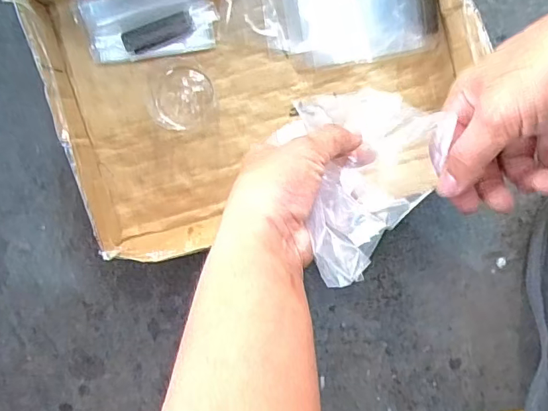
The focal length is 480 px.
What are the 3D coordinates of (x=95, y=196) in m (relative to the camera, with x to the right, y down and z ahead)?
(-0.151, -0.008, 0.405)

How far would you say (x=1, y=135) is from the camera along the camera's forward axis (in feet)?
1.466

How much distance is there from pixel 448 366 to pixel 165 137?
0.362 metres

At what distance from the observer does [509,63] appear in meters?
0.269

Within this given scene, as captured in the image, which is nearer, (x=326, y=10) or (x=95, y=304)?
(x=326, y=10)

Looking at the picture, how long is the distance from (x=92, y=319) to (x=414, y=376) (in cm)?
33.2

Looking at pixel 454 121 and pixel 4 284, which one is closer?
pixel 454 121

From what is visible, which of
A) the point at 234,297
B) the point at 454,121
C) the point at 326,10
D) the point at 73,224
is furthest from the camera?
the point at 73,224

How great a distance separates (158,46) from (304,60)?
13.1cm

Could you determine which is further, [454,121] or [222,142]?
[222,142]

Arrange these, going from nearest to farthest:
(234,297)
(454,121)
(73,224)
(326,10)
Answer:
1. (234,297)
2. (454,121)
3. (326,10)
4. (73,224)

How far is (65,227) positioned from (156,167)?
11.0 centimetres

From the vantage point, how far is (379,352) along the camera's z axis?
1.596 feet

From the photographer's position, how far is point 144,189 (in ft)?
1.482

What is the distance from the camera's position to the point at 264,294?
0.262 m

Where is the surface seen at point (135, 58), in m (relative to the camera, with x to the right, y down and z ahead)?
(-0.123, -0.130, 0.426)

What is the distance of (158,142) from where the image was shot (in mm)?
443

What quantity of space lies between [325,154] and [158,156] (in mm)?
190

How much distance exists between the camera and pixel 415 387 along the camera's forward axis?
1.609ft

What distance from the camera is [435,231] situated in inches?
18.41

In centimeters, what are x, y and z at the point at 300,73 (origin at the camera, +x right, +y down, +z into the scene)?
(2.4, -12.0, 43.6)

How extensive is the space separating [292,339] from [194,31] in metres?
0.294

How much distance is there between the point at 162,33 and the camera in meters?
0.423
